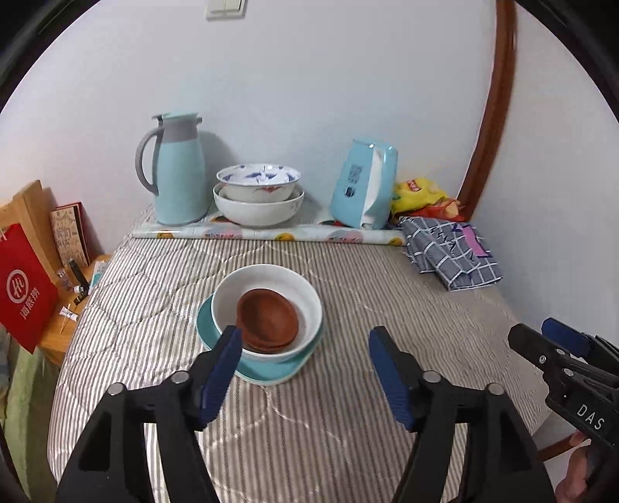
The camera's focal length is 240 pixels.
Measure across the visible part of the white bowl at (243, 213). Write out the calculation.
Actual size ≈ 16.8 cm
Opposite edges: (215, 204), (300, 207)
Size in pixels = √((300 - 215)² + (207 - 204)²) = 85 px
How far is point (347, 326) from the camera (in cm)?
33.9
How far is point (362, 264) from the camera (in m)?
0.456
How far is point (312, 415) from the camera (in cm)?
23.4
